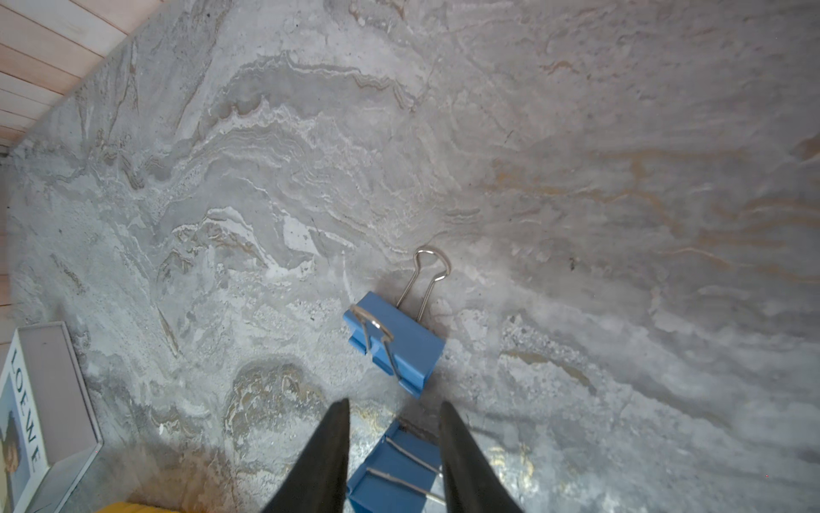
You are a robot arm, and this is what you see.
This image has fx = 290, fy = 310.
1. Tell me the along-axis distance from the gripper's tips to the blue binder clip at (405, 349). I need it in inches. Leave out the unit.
2
